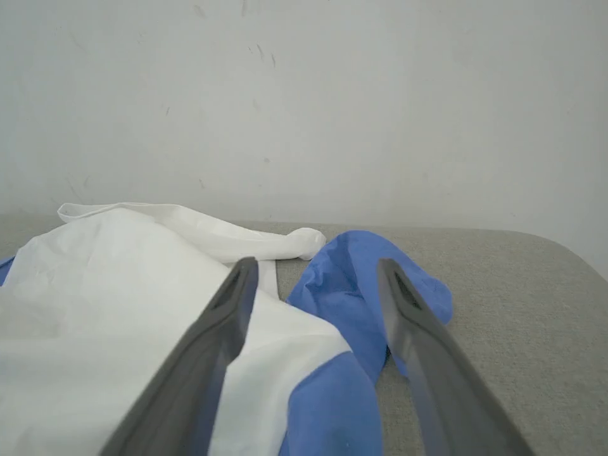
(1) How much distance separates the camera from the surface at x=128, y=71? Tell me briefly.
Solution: In this image, the depth of the surface at x=128, y=71 is roughly 479 millimeters.
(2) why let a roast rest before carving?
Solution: Resting lets the juices settle and thicken, so less runs out when you slice it.
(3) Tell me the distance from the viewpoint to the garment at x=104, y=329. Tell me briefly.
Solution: Looking through the camera, the garment at x=104, y=329 is about 258 millimeters away.
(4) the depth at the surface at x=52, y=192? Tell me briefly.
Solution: The range from the camera to the surface at x=52, y=192 is 626 millimeters.
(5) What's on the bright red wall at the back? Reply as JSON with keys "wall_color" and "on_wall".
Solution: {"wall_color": "pale grey-white, not red", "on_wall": "a few small marks and scuffs"}
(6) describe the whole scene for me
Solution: A crumpled white and blue cloth item lies on a grey, textured surface, mostly on the left and in the middle. Two dark, blurry gripper fingers reach in from the bottom. Behind it all is a plain pale wall with some scuffs.
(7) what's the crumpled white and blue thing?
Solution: It's a piece of fabric, likely a garment, lying loosely bunched up.
